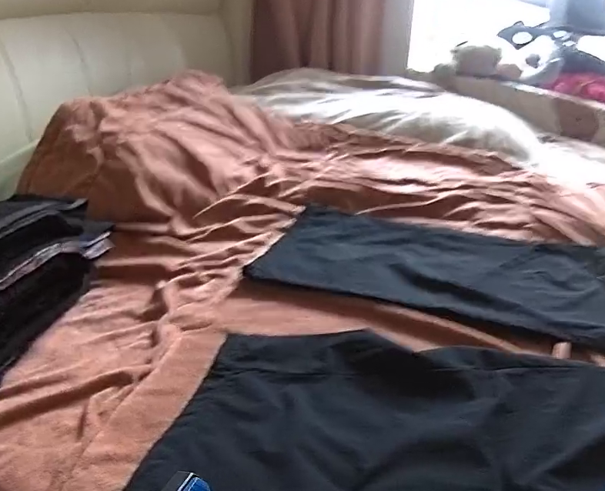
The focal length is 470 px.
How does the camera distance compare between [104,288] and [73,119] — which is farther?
[73,119]

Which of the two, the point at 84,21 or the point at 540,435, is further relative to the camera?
the point at 84,21

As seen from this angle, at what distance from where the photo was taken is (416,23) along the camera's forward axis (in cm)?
163.3

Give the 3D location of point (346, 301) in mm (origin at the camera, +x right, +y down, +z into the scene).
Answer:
(46, 58, 485)

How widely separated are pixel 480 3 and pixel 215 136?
159.4 cm

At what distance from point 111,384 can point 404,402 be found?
24.2cm

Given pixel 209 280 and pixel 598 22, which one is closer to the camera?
pixel 209 280

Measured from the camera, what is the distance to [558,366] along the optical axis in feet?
1.173

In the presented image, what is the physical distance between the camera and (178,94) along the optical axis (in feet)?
3.027

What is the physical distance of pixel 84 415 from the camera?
1.079ft

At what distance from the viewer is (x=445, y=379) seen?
0.353 meters

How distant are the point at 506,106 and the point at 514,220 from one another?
3.528 feet

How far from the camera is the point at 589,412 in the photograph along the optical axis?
302 mm

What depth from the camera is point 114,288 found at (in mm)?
524

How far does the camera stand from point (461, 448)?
0.289m

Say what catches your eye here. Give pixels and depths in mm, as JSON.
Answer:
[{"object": "brown bedspread", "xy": [153, 296], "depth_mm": 506}]

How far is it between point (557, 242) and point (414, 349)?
0.391 m

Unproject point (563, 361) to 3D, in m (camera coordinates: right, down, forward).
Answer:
(0.231, 0.098, 0.365)
